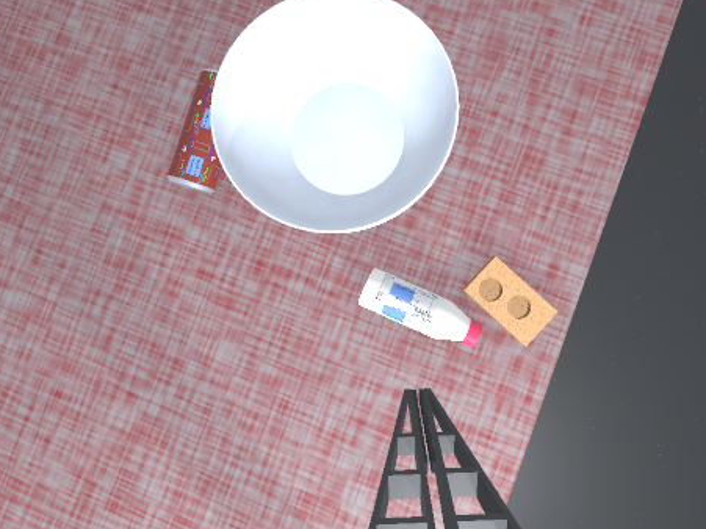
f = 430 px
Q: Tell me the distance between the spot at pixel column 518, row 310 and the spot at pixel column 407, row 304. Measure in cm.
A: 13.1 cm
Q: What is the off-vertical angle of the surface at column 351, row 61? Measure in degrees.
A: 43 deg
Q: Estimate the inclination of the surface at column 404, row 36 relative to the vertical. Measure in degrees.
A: 20 deg
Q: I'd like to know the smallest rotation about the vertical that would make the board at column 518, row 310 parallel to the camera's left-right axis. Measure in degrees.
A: 43 deg
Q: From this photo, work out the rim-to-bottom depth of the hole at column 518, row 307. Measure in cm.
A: 1.2 cm
